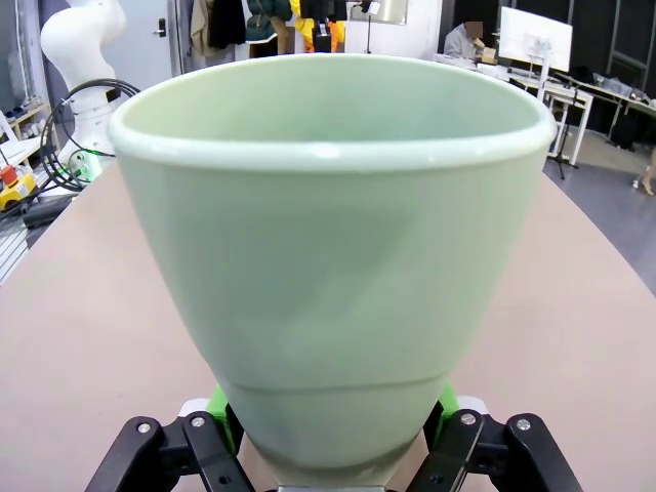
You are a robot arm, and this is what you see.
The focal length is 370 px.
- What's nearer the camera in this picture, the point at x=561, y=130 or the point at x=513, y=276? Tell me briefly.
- Should be the point at x=513, y=276.
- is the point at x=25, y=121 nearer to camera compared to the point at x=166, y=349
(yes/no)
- No.
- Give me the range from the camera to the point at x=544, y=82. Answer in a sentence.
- It's 224.1 centimeters away.
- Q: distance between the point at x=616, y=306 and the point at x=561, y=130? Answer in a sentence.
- The distance is about 318.8 centimeters.
